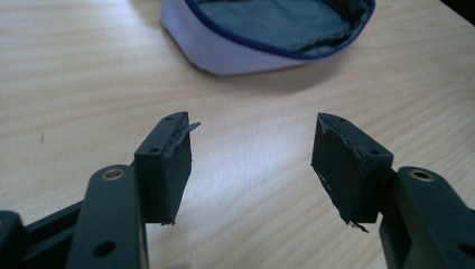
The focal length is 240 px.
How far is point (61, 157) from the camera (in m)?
0.140
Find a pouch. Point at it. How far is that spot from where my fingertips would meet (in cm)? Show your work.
Where the fingertips would meet: at (248, 124), depth ≈ 10.8 cm
Pouch: at (240, 36), depth ≈ 17.1 cm
Forward = object depth − fingertip depth = 17.1 − 10.8 = 6.3 cm
Right of the fingertips ≈ -0.3 cm
Down from the fingertips ≈ -6.4 cm
Straight-line distance = √(forward² + right² + down²) = √(6.3² + (-0.3)² + (-6.4)²) = 9.0 cm
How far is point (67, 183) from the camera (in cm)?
13.3
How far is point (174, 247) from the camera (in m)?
0.130
